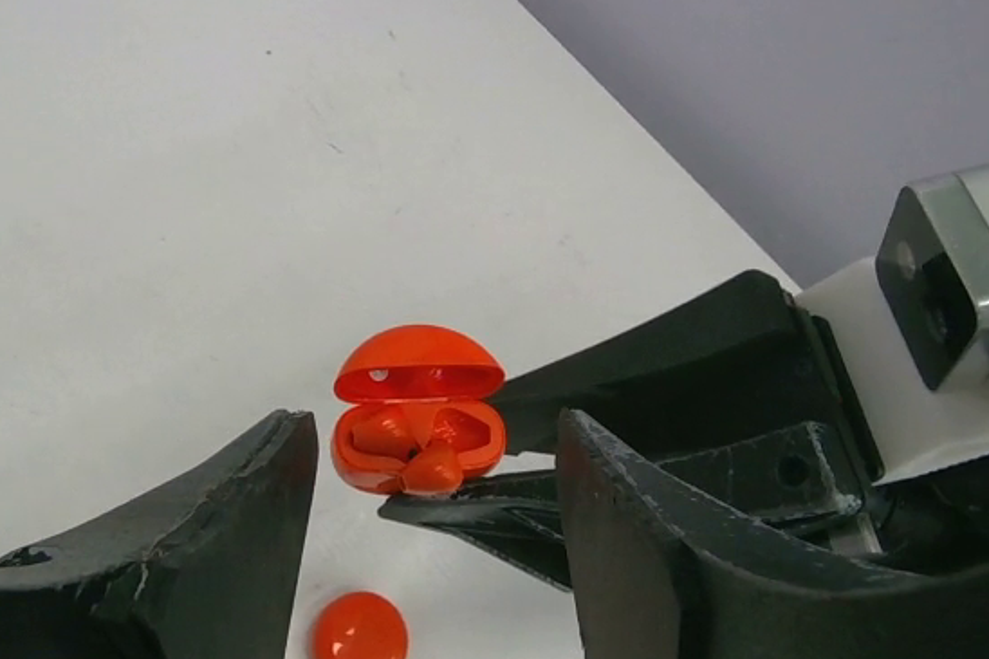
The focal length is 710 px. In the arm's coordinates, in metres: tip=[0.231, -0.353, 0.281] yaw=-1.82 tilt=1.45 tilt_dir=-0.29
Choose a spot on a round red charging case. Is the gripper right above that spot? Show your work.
Round red charging case: pixel (421, 432)
Going straight down, the gripper lands at: (262, 632)
Gap right in the picture ≈ 0.011 m
Gap up in the picture ≈ 0.017 m
Picture right, in the arm's axes = (cos(yaw), sin(yaw)) = (cos(-1.82), sin(-1.82)) = (-0.247, -0.969)
Picture up, in the arm's axes = (-sin(yaw), cos(yaw)) = (0.969, -0.247)
Move = gap right × picture right + gap up × picture up = 0.011 × (-0.247, -0.969) + 0.017 × (0.969, -0.247) = (0.014, -0.015) m
New position = tip + move = (0.231, -0.353) + (0.014, -0.015) = (0.245, -0.368) m
Distance to move = √(0.014² + (-0.015)²) = 0.021 m
Lined up (within 0.02 m)? 0.021 ≥ 0.02, so no
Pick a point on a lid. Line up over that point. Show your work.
Lid: pixel (405, 363)
Going straight down, the gripper lands at: (262, 632)
Gap right in the picture ≈ 0.002 m
Gap up in the picture ≈ 0.032 m
Picture right, in the arm's axes = (cos(yaw), sin(yaw)) = (cos(-1.82), sin(-1.82)) = (-0.247, -0.969)
Picture up, in the arm's axes = (-sin(yaw), cos(yaw)) = (0.969, -0.247)
Move = gap right × picture right + gap up × picture up = 0.002 × (-0.247, -0.969) + 0.032 × (0.969, -0.247) = (0.031, -0.010) m
New position = tip + move = (0.231, -0.353) + (0.031, -0.010) = (0.262, -0.363) m
Distance to move = √(0.031² + (-0.010)²) = 0.033 m
Already lined up (within 0.02 m)? 0.033 ≥ 0.02, so no
